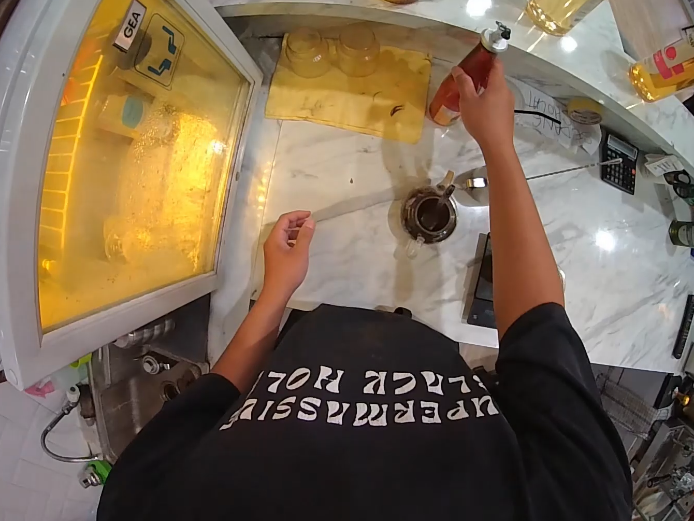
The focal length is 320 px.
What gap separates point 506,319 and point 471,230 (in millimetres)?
281

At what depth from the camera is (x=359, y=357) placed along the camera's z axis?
0.331 meters

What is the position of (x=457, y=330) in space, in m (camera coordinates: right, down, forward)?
(0.224, 0.137, 0.608)

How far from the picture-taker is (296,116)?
0.571 metres

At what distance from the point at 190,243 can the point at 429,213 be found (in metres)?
0.417

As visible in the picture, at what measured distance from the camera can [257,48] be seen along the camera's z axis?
0.557m

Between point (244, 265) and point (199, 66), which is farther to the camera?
point (244, 265)

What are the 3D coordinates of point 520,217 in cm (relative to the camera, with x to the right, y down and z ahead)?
(20.4, -5.3, 33.2)

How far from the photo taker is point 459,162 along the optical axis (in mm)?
581

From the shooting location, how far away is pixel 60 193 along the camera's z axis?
0.897 feet

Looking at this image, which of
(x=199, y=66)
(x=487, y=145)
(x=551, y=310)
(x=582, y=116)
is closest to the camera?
(x=551, y=310)

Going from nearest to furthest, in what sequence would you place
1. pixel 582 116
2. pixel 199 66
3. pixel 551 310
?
pixel 551 310
pixel 199 66
pixel 582 116

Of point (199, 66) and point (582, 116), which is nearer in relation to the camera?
point (199, 66)

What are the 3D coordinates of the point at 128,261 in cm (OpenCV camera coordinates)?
(-37.6, -0.4, 45.8)

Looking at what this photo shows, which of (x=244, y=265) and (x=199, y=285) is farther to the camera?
(x=244, y=265)

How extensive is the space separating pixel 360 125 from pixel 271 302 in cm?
36.4

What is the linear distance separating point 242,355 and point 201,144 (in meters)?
0.314

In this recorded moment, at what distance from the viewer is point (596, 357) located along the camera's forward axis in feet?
1.935

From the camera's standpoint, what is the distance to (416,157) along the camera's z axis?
1.893 feet

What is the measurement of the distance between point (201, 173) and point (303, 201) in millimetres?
213

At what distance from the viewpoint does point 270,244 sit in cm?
48.1

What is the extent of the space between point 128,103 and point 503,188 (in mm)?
550

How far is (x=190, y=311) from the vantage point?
1.991ft
